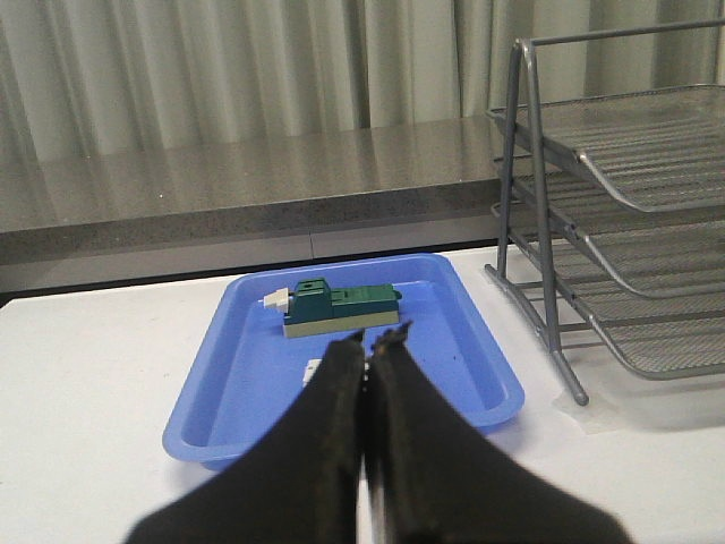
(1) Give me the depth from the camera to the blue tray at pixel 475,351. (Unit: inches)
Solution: 18.7 inches
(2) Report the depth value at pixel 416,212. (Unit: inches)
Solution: 29.2 inches
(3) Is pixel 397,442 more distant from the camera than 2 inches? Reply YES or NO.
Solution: YES
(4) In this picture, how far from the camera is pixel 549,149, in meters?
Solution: 0.449 meters
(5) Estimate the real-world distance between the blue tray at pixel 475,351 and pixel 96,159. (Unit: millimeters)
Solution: 1054 millimeters
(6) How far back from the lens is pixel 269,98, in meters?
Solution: 1.268 meters
